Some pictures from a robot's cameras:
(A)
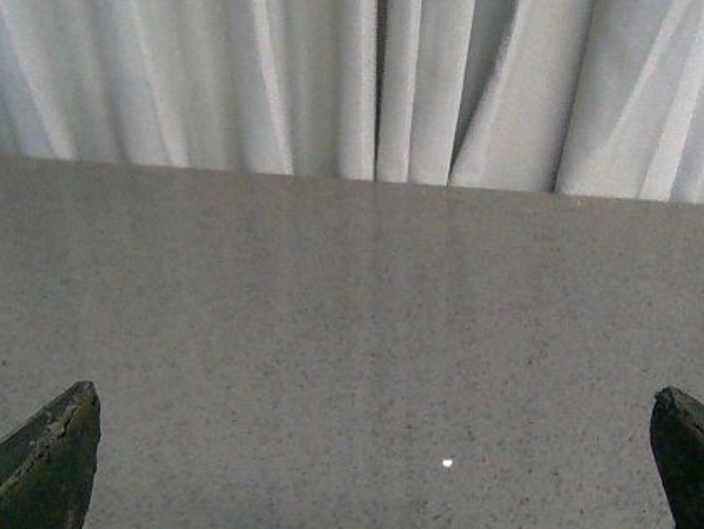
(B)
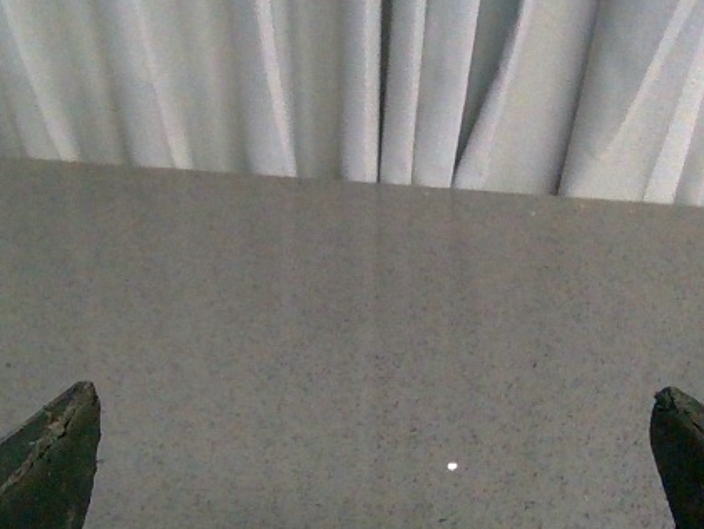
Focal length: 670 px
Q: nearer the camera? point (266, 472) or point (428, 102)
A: point (266, 472)
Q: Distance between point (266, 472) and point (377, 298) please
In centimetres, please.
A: 18.3
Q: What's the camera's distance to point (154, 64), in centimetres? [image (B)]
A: 66.3
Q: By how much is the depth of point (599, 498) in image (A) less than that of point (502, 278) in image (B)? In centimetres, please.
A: 18.0
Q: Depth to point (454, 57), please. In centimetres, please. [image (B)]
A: 58.8
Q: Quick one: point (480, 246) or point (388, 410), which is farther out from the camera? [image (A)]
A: point (480, 246)
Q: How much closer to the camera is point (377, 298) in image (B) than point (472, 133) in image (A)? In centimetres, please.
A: 11.4
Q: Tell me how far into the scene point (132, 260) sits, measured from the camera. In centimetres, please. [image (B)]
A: 57.1
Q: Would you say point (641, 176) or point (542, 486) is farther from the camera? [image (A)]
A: point (641, 176)
